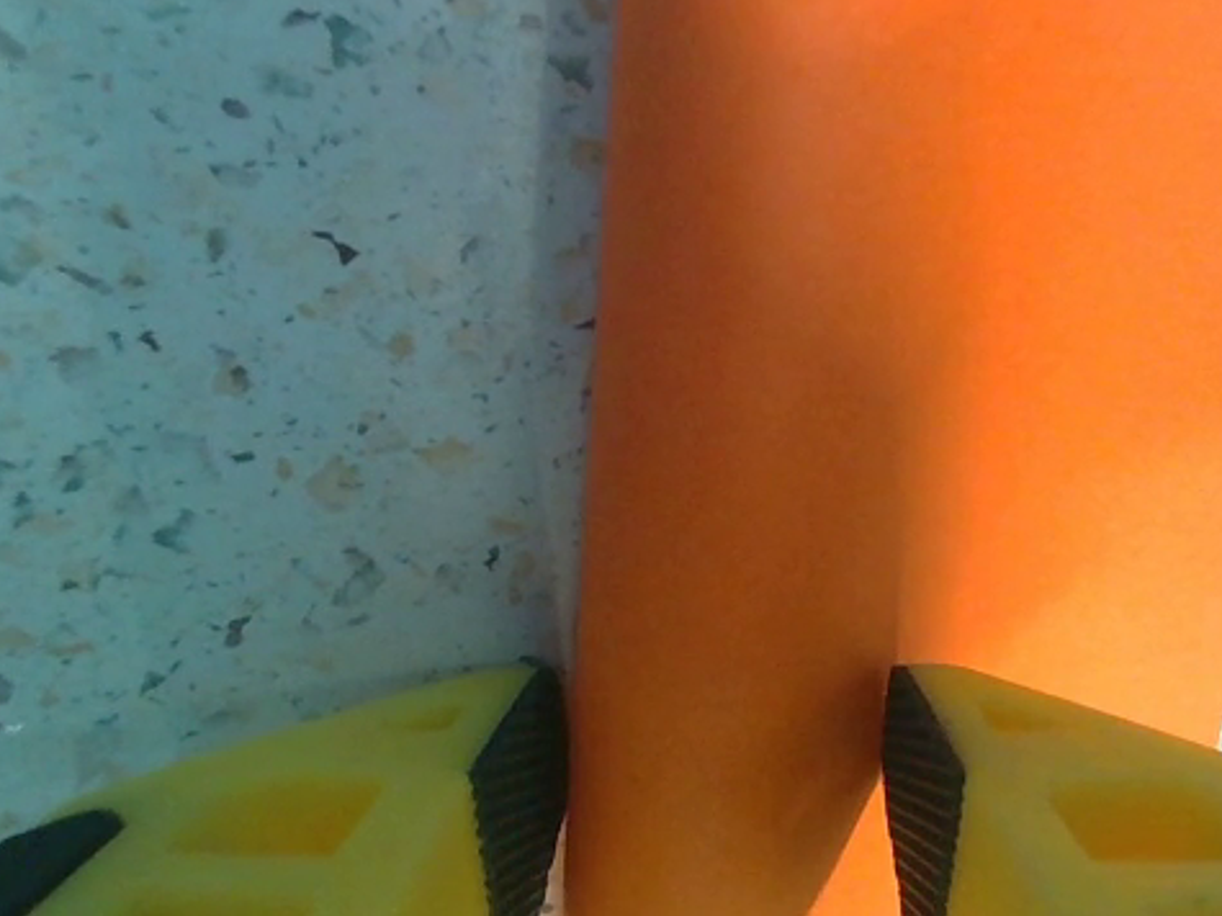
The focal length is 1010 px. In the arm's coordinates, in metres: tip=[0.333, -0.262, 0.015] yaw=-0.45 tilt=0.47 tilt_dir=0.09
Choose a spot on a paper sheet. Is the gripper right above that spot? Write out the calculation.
Paper sheet: at (989, 243)
Spot straight below the gripper: (718, 711)
Offset right in the picture: about 0.028 m
Offset up in the picture: about 0.043 m
Picture right, in the arm's axes = (cos(yaw), sin(yaw)) = (cos(-0.45), sin(-0.45)) = (0.900, -0.435)
Picture up, in the arm's axes = (-sin(yaw), cos(yaw)) = (0.435, 0.900)
Move = offset right * picture right + offset up * picture up = 0.028 * (0.900, -0.435) + 0.043 * (0.435, 0.900) = (0.044, 0.027) m
Goal = tip + move = (0.333, -0.262) + (0.044, 0.027) = (0.377, -0.235) m
Distance to move = sqrt(0.044^2 + 0.027^2) = 0.052 m
Lined up (within 0.02 m)? 0.052 >= 0.02, so no
